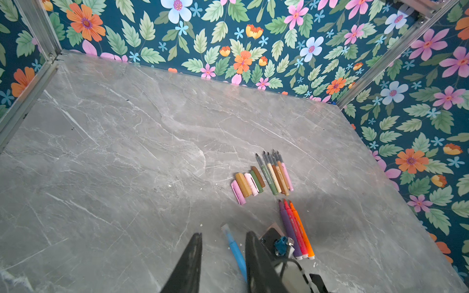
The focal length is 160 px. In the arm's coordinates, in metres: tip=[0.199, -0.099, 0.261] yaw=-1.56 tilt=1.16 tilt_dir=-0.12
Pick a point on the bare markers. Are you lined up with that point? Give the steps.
Bare markers: at (275, 175)
Where the gripper would land if lowered straight down: (179, 274)
Error right in the image ≈ 0.226 m
Error up in the image ≈ 0.212 m
Image right, in the arm's axes = (cos(yaw), sin(yaw)) = (cos(-1.56), sin(-1.56)) = (0.011, -1.000)
Image up, in the arm's axes = (-sin(yaw), cos(yaw)) = (1.000, 0.011)
Move = error right * image right + error up * image up = 0.226 * (0.011, -1.000) + 0.212 * (1.000, 0.011) = (0.214, -0.224) m
New position = tip + move = (0.199, -0.099) + (0.214, -0.224) = (0.413, -0.323) m
Distance to move = sqrt(0.214^2 + (-0.224)^2) = 0.310 m
Lined up (within 0.02 m)? 0.310 >= 0.02, so no
